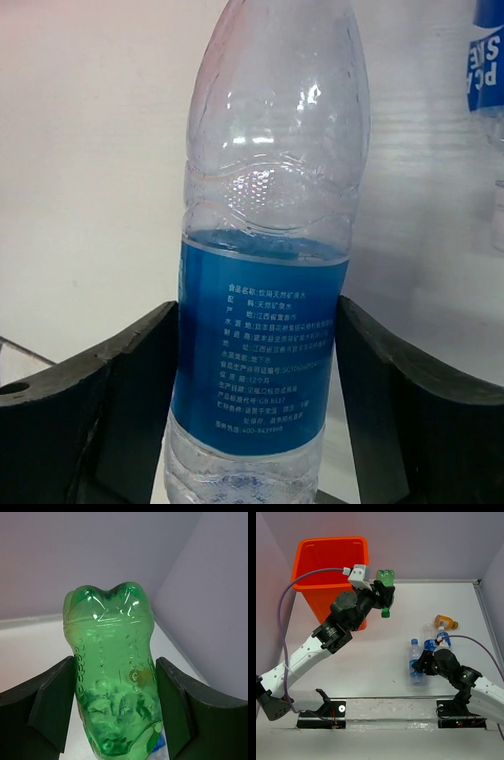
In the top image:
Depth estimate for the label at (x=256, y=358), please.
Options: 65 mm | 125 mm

125 mm

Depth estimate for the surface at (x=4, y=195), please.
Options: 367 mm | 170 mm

367 mm

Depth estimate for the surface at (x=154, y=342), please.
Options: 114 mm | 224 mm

114 mm

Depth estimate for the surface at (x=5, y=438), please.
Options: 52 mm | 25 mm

52 mm

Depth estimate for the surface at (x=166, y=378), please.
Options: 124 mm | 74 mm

124 mm

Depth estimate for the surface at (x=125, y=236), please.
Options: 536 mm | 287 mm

287 mm

